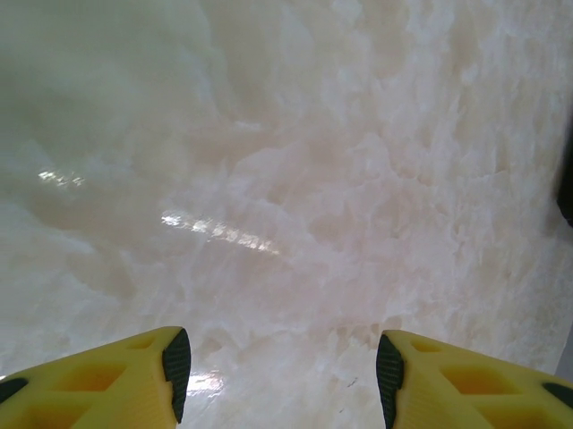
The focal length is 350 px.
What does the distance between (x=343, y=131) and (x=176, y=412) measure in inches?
6.26

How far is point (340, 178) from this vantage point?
0.203 meters

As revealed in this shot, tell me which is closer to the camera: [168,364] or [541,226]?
[168,364]

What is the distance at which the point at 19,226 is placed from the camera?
4.63 inches

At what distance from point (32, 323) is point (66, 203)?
0.150 ft

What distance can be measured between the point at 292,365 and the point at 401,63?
0.196 metres

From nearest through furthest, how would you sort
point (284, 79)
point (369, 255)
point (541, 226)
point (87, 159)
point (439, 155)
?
point (87, 159), point (284, 79), point (369, 255), point (439, 155), point (541, 226)

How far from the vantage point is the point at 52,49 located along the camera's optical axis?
0.113 meters

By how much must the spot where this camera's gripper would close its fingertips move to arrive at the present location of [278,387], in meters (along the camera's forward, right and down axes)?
(0.115, -0.002, 0.067)

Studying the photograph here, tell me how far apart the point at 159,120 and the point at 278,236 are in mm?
82

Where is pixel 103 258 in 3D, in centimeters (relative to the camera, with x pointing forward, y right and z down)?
(13.6, -6.9, 1.6)

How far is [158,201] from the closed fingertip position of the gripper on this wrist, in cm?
8.2

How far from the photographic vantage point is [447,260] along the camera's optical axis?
0.983ft

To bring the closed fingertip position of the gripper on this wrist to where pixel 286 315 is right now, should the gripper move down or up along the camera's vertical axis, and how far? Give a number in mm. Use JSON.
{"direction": "down", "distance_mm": 21}

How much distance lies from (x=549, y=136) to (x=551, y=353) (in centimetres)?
40.6

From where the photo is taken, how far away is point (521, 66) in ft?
1.015

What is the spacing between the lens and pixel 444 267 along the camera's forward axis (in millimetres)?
300

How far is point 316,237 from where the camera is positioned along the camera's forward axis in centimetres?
20.1

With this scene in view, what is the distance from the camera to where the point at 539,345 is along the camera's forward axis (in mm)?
530

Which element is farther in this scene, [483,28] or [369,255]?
[483,28]

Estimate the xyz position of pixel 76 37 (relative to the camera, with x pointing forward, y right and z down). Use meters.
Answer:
(0.116, -0.068, -0.060)

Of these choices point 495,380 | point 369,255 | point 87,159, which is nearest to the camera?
point 495,380

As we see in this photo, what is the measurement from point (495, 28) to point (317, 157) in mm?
204

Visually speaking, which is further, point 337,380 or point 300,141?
point 337,380

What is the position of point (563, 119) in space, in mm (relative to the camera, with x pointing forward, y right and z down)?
(396, 322, -112)

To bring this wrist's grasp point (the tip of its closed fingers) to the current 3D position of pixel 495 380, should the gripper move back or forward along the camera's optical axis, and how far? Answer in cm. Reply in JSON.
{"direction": "back", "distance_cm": 2.6}

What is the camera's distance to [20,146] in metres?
0.113
